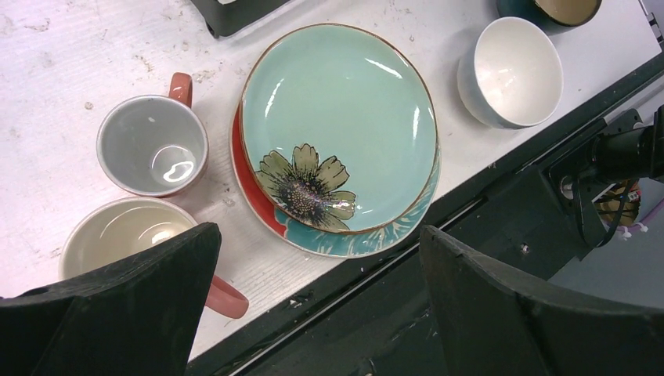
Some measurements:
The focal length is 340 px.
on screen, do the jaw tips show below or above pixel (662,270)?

Above

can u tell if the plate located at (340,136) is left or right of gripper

Right

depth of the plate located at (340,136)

33.7 centimeters

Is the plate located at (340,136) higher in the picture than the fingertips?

Yes

